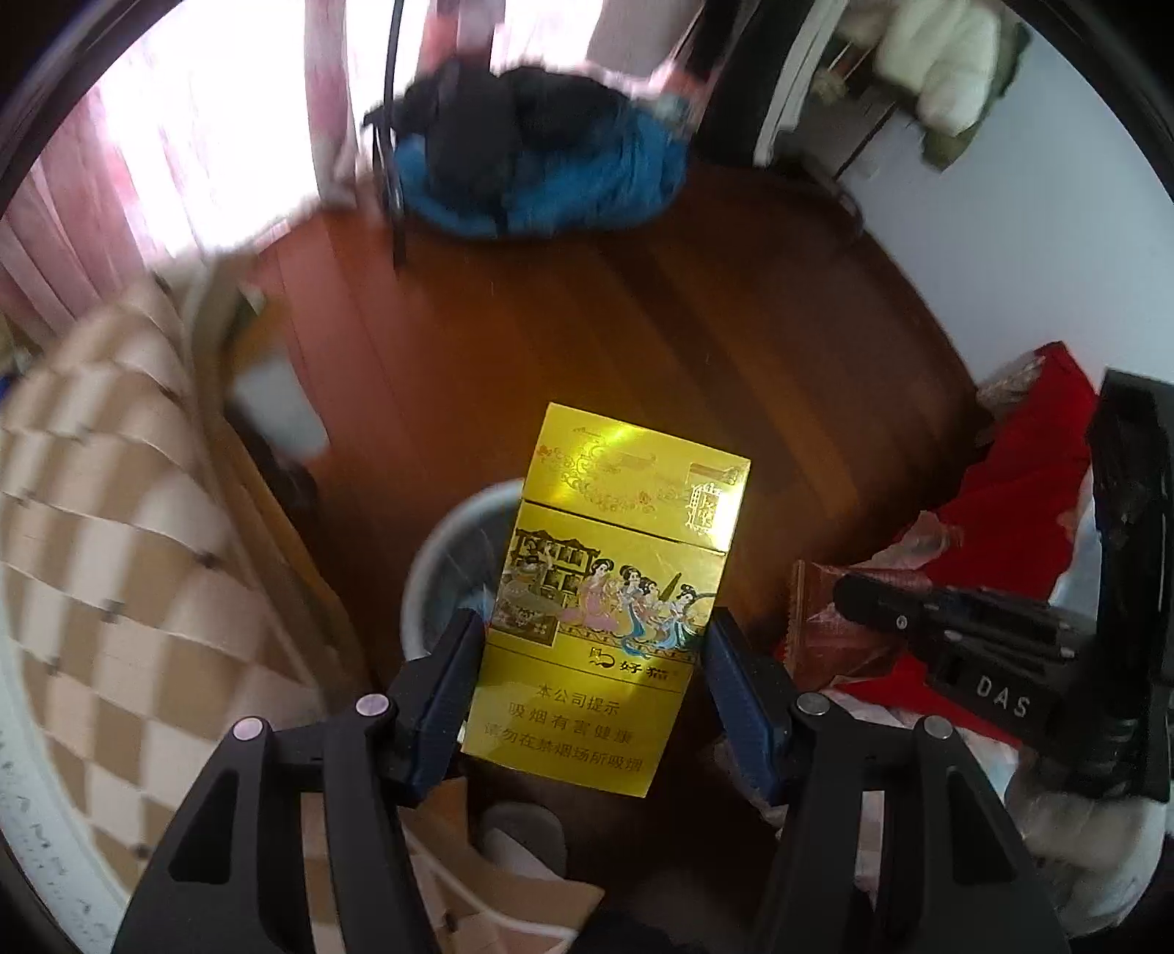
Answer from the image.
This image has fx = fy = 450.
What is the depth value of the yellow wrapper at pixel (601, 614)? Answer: about 0.106 m
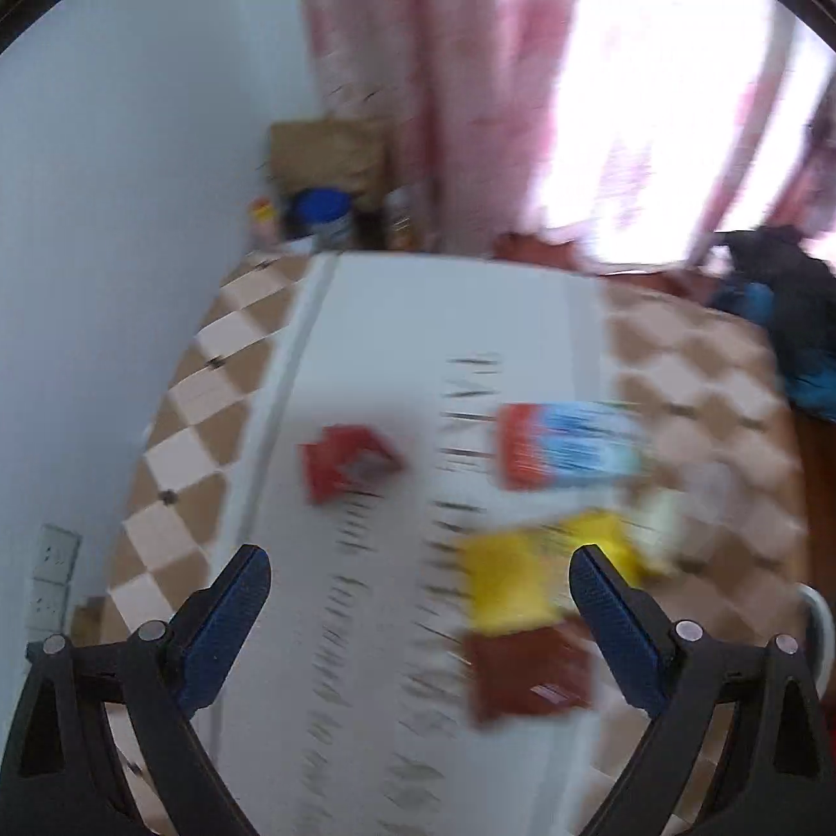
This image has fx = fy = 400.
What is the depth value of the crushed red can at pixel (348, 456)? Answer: about 0.276 m
